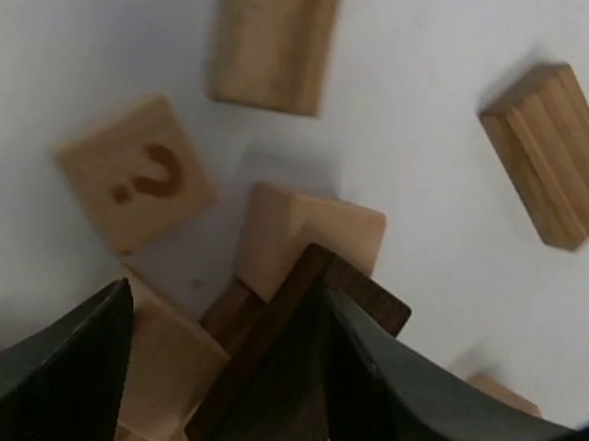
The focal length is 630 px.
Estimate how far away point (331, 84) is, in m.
0.190
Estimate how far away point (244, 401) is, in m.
0.151
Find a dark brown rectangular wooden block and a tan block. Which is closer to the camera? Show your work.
Dark brown rectangular wooden block: pixel (543, 129), depth ≈ 20.2 cm
Tan block: pixel (140, 182), depth ≈ 16.9 cm
Comparison: 16.9 < 20.2
Closer to the camera: tan block
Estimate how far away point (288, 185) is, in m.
0.192
